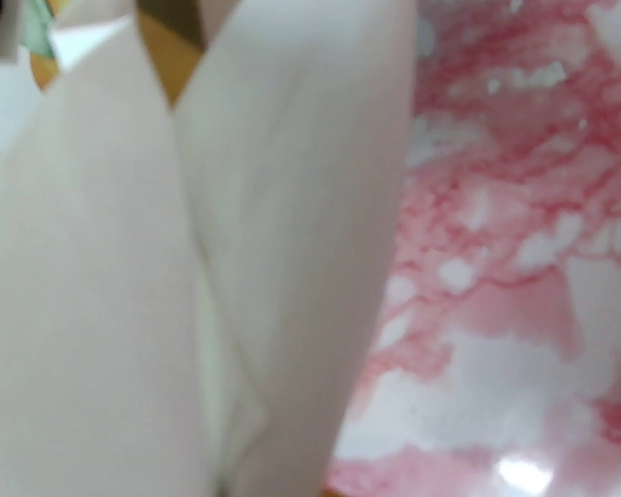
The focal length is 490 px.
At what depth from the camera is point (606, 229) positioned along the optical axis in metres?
0.126

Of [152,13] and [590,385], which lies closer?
[152,13]

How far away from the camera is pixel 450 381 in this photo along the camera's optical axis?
0.579 ft

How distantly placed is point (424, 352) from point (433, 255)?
0.130 ft

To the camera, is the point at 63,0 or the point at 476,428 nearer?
the point at 476,428

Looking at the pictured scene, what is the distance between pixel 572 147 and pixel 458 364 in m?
0.090

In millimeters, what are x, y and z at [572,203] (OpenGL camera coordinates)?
(86, 15, -138)

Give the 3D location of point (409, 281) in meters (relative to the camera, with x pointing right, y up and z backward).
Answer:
(0.043, -0.014, -0.207)

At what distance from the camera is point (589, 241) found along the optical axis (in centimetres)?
13.2

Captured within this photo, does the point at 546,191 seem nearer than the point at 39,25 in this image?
Yes

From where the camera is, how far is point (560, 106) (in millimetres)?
144

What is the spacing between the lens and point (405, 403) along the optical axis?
197 mm

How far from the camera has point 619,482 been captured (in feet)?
0.343

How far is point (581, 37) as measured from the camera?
5.24 inches

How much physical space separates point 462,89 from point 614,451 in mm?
149

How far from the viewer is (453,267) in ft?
0.606
